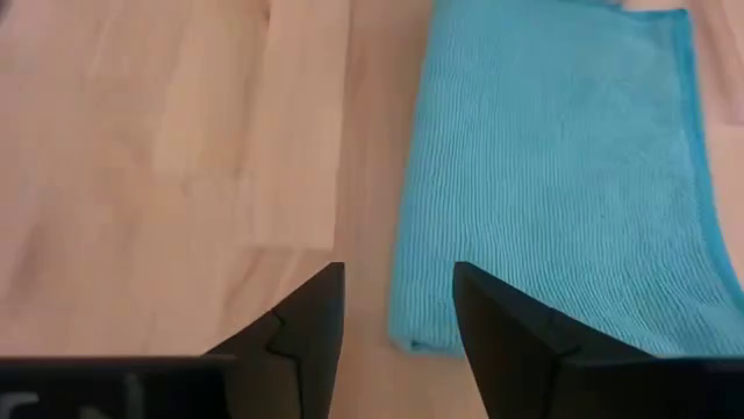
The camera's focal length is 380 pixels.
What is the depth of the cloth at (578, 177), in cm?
19.6
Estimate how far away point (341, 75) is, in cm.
20.7
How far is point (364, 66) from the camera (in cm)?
21.0
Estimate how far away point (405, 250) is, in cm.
17.1
